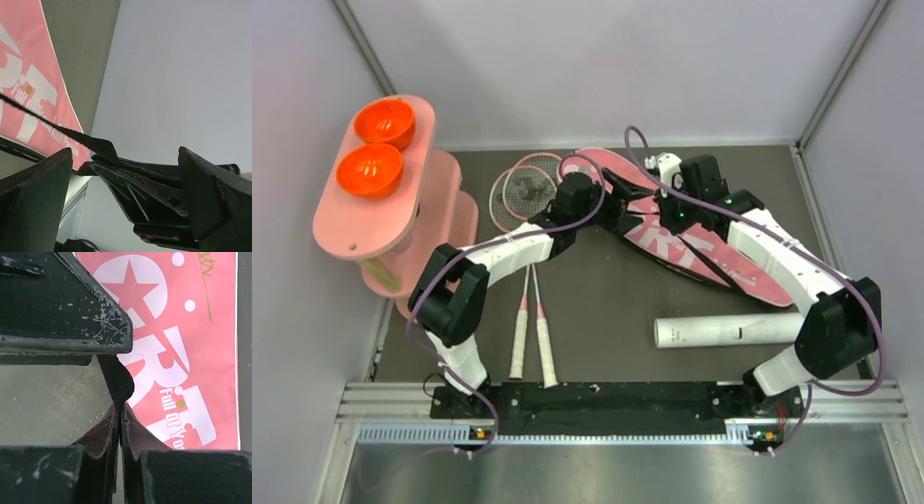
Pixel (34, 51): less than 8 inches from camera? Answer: No
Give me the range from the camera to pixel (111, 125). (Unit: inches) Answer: About 28.2 inches
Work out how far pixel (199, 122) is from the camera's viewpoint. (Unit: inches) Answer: About 25.4 inches
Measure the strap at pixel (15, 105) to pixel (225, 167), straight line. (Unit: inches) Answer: About 10.0 inches
